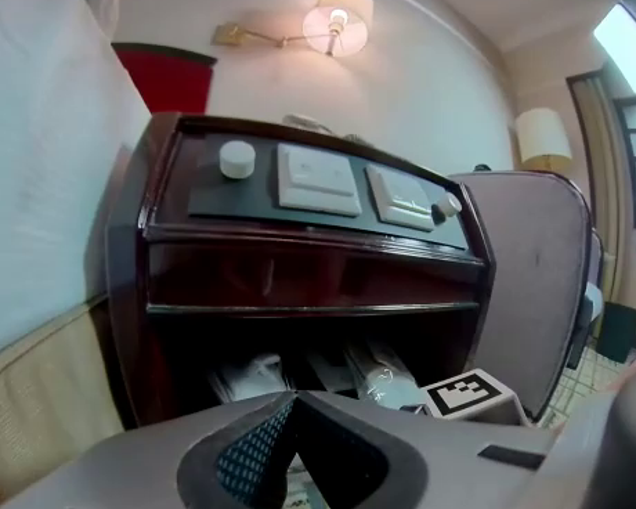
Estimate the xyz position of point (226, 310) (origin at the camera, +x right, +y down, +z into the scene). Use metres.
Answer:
(-0.078, 0.047, 0.163)

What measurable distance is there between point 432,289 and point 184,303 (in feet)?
0.913

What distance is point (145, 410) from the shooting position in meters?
0.129

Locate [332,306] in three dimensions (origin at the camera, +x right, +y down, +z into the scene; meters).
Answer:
(0.015, 0.050, 0.201)

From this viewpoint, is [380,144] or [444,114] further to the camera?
[444,114]

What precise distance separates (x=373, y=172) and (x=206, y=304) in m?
0.245

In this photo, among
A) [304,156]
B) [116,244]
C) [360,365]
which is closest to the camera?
[116,244]

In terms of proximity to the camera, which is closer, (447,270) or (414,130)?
(447,270)

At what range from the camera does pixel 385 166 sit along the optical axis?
287 millimetres

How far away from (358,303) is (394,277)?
53 millimetres

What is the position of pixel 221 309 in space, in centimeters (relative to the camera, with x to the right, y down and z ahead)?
(-8.2, 4.6, 16.2)

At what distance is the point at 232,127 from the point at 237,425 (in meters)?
0.271

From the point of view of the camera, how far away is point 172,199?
0.524 feet

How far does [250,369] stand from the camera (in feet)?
0.829

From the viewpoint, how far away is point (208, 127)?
20.4cm

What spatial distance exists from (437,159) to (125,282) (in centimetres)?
123.1

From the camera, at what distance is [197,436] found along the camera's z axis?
50mm

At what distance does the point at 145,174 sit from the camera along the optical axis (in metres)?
0.149

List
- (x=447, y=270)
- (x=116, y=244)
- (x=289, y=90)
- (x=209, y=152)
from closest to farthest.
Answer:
(x=116, y=244), (x=209, y=152), (x=447, y=270), (x=289, y=90)

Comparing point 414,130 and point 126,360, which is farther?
point 414,130

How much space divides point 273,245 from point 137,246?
0.369ft

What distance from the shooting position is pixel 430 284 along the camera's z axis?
0.824 ft

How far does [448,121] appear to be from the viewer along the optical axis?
3.293 feet
